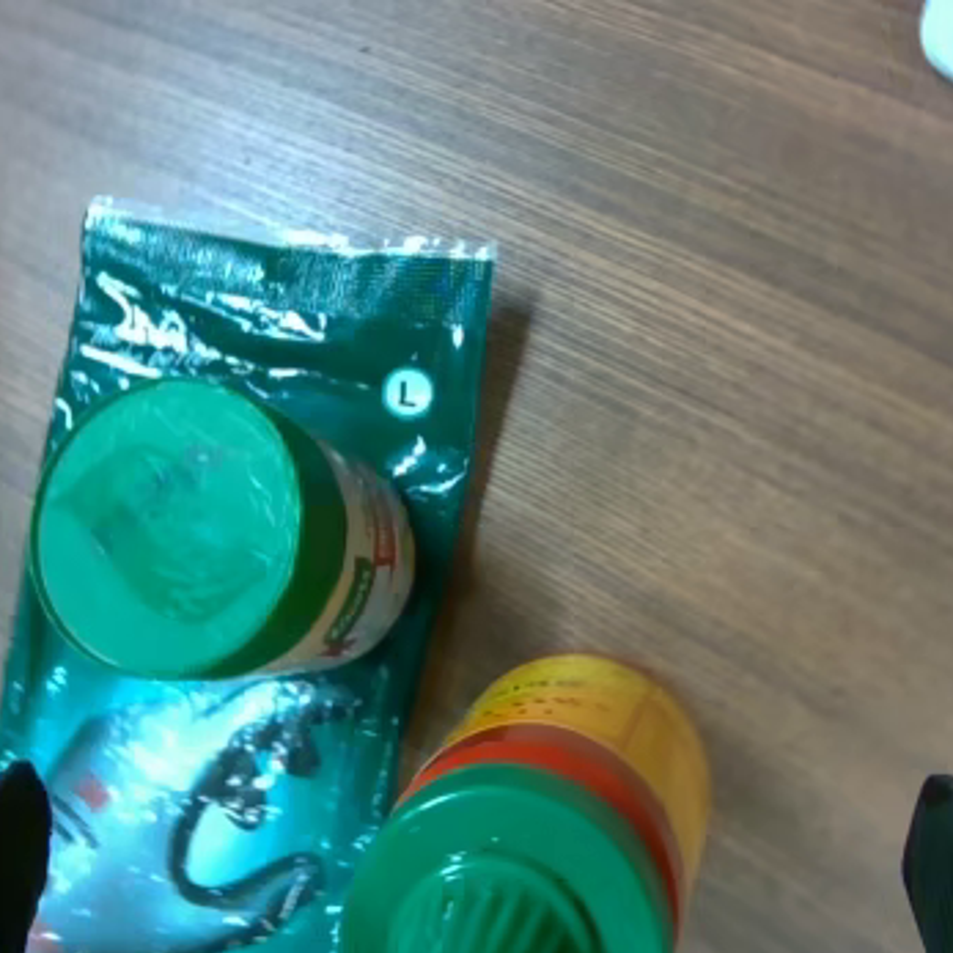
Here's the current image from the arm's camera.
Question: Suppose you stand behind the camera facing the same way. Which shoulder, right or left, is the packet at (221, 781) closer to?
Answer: left

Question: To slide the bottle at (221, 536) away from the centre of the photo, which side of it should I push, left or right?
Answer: right

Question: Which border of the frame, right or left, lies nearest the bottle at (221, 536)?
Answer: left

